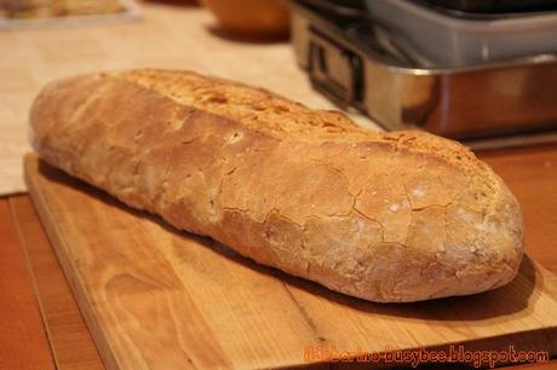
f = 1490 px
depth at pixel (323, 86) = 51.1 inches
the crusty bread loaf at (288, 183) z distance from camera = 35.6 inches
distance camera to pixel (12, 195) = 43.0 inches
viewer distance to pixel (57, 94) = 42.5 inches
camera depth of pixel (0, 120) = 48.7 inches
